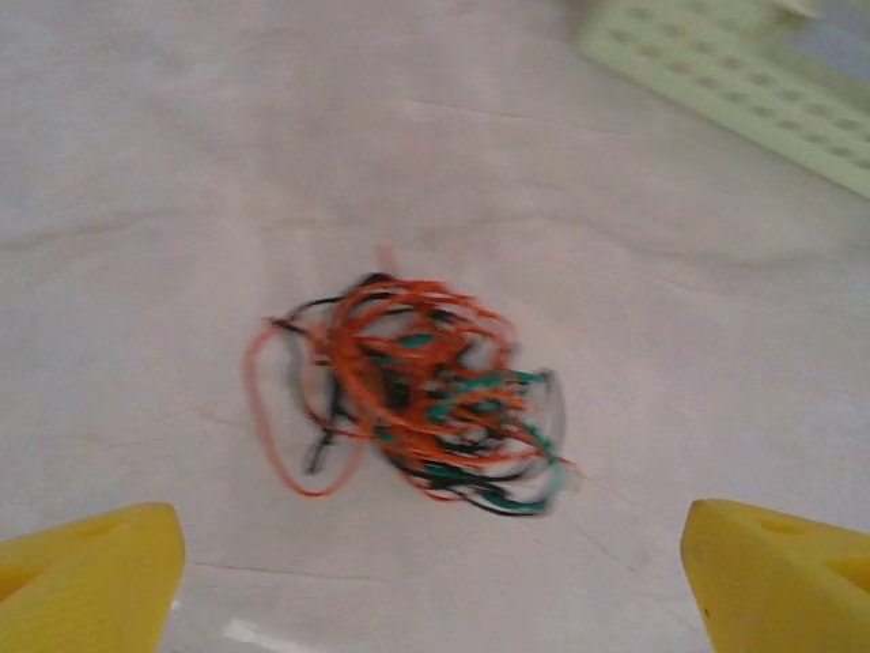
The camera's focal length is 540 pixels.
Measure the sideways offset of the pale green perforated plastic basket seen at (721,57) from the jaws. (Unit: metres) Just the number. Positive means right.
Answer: +0.12
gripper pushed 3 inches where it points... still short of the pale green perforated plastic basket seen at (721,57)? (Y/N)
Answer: Y
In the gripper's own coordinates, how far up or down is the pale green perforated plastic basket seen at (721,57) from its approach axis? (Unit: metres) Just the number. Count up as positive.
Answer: +0.08
